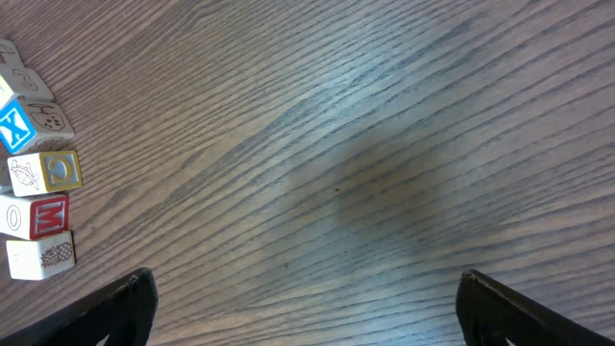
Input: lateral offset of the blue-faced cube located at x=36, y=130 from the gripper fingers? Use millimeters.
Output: left: 191
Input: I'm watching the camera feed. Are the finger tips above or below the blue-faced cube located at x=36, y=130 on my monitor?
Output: below
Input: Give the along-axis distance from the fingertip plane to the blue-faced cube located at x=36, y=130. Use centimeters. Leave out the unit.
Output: 13.9
